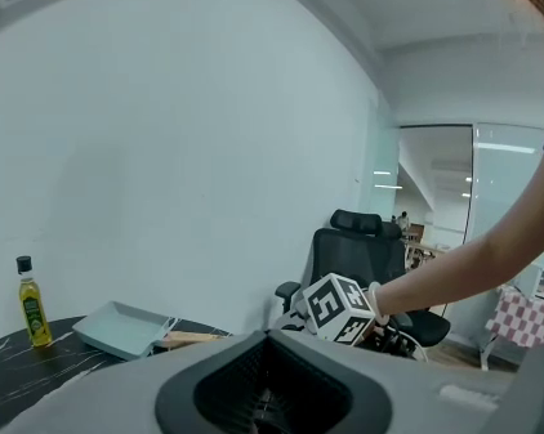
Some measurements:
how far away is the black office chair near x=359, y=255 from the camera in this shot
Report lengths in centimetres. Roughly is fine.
The depth is 125 cm.
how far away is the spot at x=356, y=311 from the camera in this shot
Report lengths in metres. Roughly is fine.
It's roughly 0.22 m from the lens.
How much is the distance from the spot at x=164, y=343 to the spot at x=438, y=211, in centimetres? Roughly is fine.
~409 cm
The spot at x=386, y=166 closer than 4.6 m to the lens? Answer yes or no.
Yes.
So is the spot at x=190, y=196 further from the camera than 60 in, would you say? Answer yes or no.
No.
